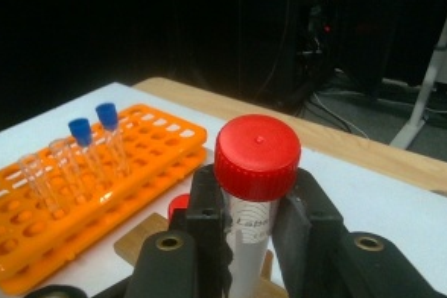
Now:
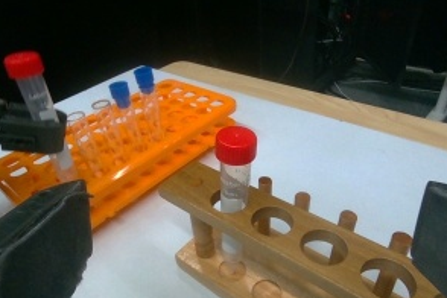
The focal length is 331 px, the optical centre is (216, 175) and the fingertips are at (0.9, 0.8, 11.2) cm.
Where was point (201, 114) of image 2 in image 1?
[170, 145]
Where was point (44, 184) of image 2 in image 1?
out of view
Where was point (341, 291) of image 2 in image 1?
out of view
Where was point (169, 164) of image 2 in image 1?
[136, 200]
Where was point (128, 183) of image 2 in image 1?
[91, 222]
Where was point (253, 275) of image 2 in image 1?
out of view
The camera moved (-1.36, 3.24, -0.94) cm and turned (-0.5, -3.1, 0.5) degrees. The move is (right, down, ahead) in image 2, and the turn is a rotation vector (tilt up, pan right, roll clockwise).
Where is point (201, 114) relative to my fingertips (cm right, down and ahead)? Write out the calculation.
Same point in image 1: (170, 145)
Lens distortion: small
Without the rotation = (170, 145) rotated by (0.5, 3.1, -0.5) degrees = (188, 143)
Parallax in y = 143 - 114 = 29 px
Pixels from centre = 143 - 175 = -32 px
Depth = (focal length * move down - pixels from centre * move ahead) / parallax = (331 * 3.24 - (-32) * (-0.94)) / 29 = (1072.44 - 30.08) / 29 = 1042.36 / 29 = 35.9 cm
Right of the camera = (x - centre x) * depth / focal length = (201 - 216) * 35.9 / 331 = -1.6 cm
Down from the camera = (y - centre y) * depth / focal length = (114 - 175) * 35.9 / 331 = -6.6 cm
Offset = (right, down, depth) - fingertips = (-1.6, -6.6, 35.9) - (0.9, 0.8, 11.2) = (-2.5, -7.4, 24.7) cm
Would closing now pinch that exact spot? no
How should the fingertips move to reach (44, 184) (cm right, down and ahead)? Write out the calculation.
Same point in image 1: out of view, so can't triangulate
Depth ≈ 28.6 cm
Right of the camera = (x - centre x) * depth / focal length = (44 - 216) * 28.6 / 331 = -14.9 cm
Down from the camera = (y - centre y) * depth / focal length = (184 - 175) * 28.6 / 331 = 0.8 cm
Offset = (right, down, depth) - fingertips = (-14.9, 0.8, 28.6) - (0.9, 0.8, 11.2) = (-15.8, 0.0, 17.4) cm
Would closing now pinch that exact spot? no
